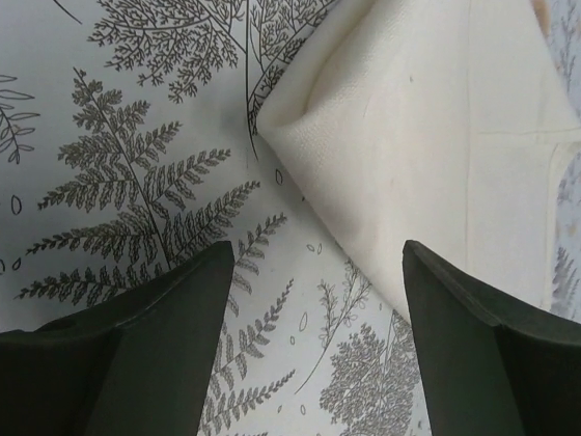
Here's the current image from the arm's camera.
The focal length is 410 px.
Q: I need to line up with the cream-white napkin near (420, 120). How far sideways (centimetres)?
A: 5.3 right
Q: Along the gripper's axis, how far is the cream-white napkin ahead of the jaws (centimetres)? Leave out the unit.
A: 8.3
